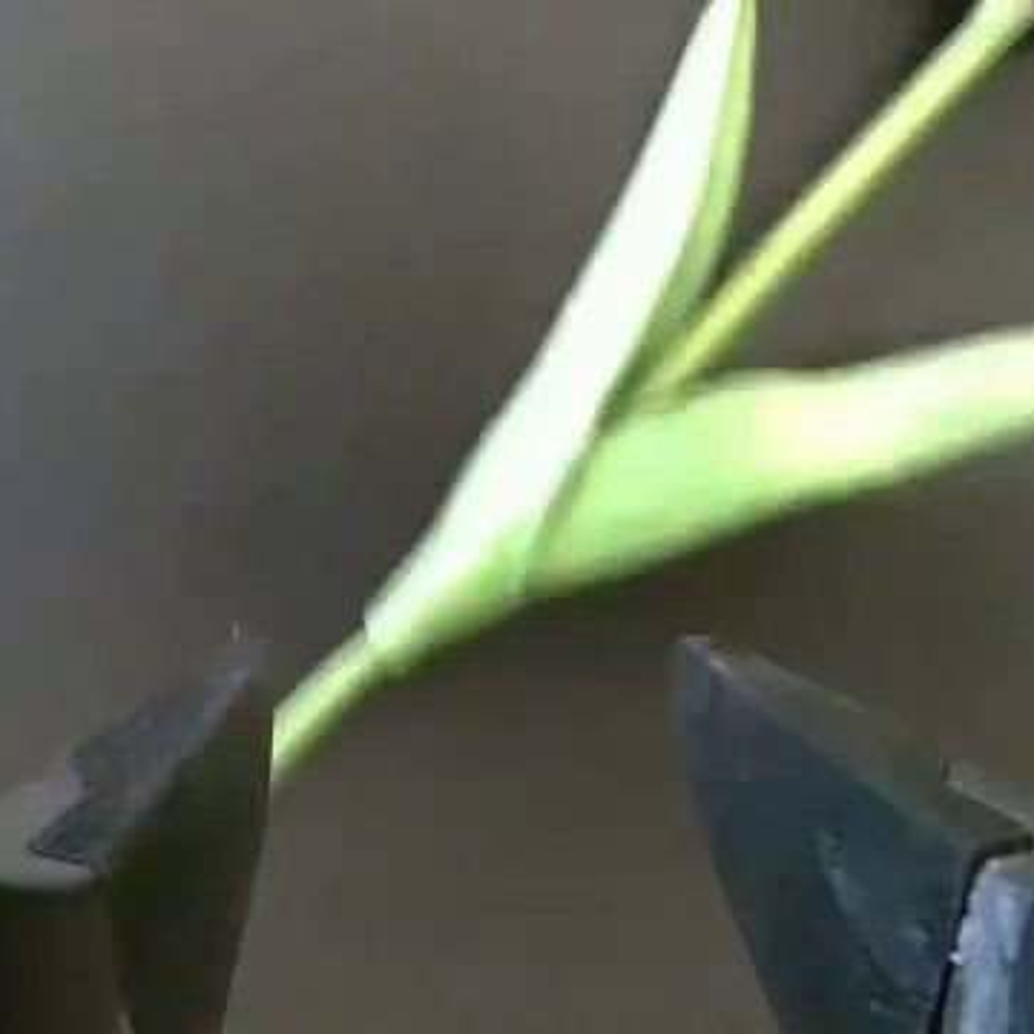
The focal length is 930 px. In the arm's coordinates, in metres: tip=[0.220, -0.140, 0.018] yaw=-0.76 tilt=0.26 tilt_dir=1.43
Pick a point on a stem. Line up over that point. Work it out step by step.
Stem: at (328, 690)
Going straight down, the gripper lands at: (507, 616)
Gap right in the picture ≈ -0.026 m
Gap up in the picture ≈ -0.013 m
Picture right, in the arm's axes = (cos(yaw), sin(yaw)) = (cos(-0.76), sin(-0.76)) = (0.725, -0.689)
Picture up, in the arm's axes = (-sin(yaw), cos(yaw)) = (0.689, 0.725)
Move = gap right × picture right + gap up × picture up = -0.026 × (0.725, -0.689) + (-0.013) × (0.689, 0.725) = (-0.028, 0.008) m
Target = tip + move = (0.220, -0.140) + (-0.028, 0.008) = (0.192, -0.132) m
Length of the move = √((-0.028)² + 0.008²) = 0.029 m
Lined up before the move (within 0.02 m)? 0.029 ≥ 0.02, so no
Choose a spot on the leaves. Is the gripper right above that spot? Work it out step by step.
Leaves: at (705, 432)
Going straight down, the gripper lands at: (507, 616)
Gap right in the picture ≈ 0.026 m
Gap up in the picture ≈ 0.028 m
Picture right, in the arm's axes = (cos(yaw), sin(yaw)) = (cos(-0.76), sin(-0.76)) = (0.725, -0.689)
Picture up, in the arm's axes = (-sin(yaw), cos(yaw)) = (0.689, 0.725)
Move = gap right × picture right + gap up × picture up = 0.026 × (0.725, -0.689) + 0.028 × (0.689, 0.725) = (0.038, 0.002) m
Target = tip + move = (0.220, -0.140) + (0.038, 0.002) = (0.258, -0.138) m
Length of the move = √(0.038² + 0.002²) = 0.038 m
Lined up (within 0.02 m)? 0.038 ≥ 0.02, so no
